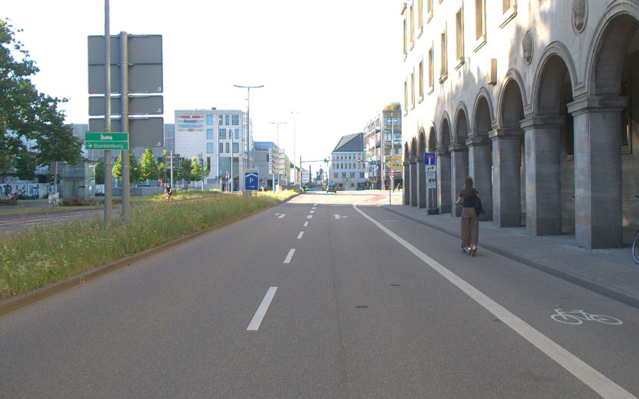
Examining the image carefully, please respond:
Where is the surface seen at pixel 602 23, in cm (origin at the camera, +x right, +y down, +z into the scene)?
(597, -353, 1304)

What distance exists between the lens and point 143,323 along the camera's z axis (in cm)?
708

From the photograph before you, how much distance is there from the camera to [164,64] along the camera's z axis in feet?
56.1

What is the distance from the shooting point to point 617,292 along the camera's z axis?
9.00m

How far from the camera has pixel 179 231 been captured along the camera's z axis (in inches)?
672

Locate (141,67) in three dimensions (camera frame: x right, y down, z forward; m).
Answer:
(-4.77, -3.38, 16.94)

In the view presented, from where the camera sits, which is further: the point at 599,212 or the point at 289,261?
the point at 599,212

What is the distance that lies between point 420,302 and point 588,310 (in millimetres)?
2118

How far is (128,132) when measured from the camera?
599 inches

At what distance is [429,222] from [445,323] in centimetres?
1853

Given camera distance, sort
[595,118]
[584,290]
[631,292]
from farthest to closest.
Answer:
[595,118] → [584,290] → [631,292]

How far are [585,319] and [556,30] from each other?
10.4 meters

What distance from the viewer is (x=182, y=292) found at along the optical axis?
9057 mm

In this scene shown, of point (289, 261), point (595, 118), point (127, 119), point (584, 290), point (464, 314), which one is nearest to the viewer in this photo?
point (464, 314)

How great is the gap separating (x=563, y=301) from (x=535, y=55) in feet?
34.7

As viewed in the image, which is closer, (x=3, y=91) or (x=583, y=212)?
(x=583, y=212)

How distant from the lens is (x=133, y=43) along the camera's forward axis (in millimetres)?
16870

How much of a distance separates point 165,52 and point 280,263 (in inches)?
299

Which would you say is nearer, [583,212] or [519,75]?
[583,212]

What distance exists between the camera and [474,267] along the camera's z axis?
12.2m

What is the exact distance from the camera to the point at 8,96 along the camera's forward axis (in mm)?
48718

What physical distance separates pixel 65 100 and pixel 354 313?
51042 millimetres

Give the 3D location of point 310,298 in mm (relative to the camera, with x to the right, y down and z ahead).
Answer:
(-118, 1288, 8632)
